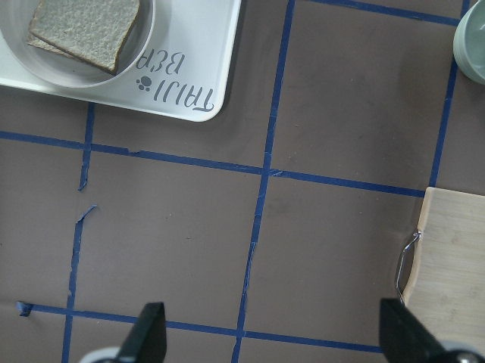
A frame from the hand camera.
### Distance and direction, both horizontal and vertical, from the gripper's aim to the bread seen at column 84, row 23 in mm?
Left 205 mm / up 219 mm.

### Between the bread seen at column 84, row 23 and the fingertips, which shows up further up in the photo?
The bread seen at column 84, row 23.

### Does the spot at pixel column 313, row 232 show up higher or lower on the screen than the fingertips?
Higher.

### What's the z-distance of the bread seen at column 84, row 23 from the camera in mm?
424 mm.

